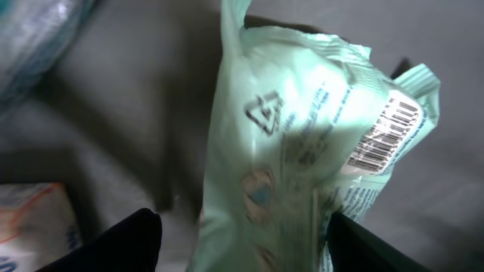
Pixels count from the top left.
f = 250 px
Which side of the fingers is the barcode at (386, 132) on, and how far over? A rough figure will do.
Something like 5 cm to the right.

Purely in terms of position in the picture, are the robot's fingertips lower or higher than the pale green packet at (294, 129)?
In the picture, the robot's fingertips appear lower than the pale green packet at (294, 129).

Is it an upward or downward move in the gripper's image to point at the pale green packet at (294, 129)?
Up, in the image.

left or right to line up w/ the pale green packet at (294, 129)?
From what I can see, right.

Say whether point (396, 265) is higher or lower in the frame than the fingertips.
In the frame, point (396, 265) appears lower than the fingertips.

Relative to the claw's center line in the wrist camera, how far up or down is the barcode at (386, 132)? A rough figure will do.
Moving 4 cm up aligns it.

